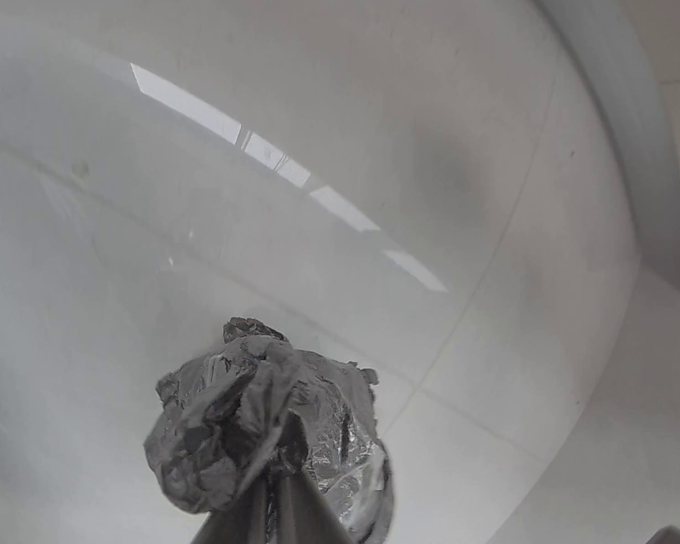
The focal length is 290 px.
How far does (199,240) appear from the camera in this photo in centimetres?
13.8

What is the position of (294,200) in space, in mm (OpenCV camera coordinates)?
(-24, -40, 158)

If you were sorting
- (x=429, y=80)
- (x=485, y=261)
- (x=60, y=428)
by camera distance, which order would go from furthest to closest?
1. (x=485, y=261)
2. (x=429, y=80)
3. (x=60, y=428)

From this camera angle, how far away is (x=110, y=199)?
11.4cm

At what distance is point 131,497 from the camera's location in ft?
0.419

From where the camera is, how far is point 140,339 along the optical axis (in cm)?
12.9

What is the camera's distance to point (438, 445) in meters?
0.254

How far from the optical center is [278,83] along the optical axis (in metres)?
0.145

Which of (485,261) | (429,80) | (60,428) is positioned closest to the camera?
(60,428)

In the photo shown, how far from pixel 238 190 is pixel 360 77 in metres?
0.106

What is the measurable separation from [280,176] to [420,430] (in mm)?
235

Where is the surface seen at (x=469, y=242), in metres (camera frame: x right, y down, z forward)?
(0.101, -0.024, 0.224)

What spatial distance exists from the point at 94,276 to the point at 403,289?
0.629 feet

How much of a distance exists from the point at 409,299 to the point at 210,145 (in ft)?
0.522

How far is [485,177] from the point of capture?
224 millimetres

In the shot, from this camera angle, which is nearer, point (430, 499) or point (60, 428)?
point (60, 428)

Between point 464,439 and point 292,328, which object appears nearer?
point 292,328

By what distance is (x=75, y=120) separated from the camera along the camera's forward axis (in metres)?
0.099

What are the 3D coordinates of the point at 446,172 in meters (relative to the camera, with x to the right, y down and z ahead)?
(0.078, -0.071, 0.205)

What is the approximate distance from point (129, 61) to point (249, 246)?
0.124 m

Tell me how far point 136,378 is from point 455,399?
26.2 centimetres

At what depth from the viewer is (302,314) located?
0.170 metres
